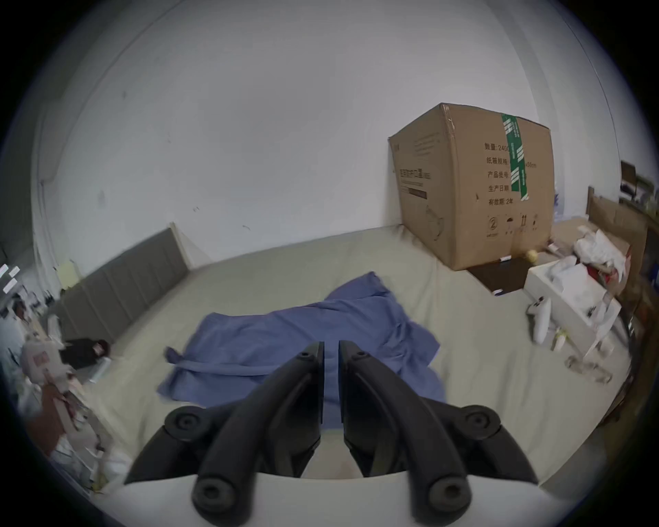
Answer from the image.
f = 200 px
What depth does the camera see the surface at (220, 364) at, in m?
0.371 m
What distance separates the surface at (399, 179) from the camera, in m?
0.937 m
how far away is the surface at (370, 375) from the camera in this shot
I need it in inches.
2.8 in
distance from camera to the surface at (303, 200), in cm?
105.8 cm
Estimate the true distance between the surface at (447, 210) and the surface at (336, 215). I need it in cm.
67.0 cm
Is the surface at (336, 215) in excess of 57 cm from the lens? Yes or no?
yes
